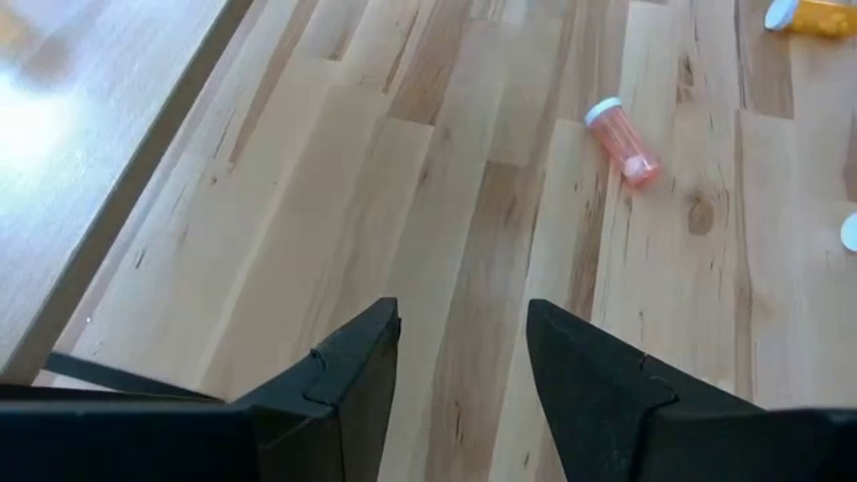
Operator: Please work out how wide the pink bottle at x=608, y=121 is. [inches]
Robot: 0.9in.
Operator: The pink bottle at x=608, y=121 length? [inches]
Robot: 2.5in.
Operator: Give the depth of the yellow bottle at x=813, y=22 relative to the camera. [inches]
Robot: 13.5in.
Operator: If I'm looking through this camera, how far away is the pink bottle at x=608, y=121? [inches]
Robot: 12.0in.
